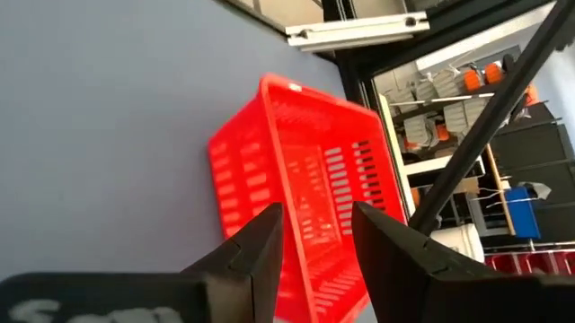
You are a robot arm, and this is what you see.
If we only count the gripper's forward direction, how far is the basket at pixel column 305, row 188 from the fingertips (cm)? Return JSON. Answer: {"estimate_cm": 10.2}
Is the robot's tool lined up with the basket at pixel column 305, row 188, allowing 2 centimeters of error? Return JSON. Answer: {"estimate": false}
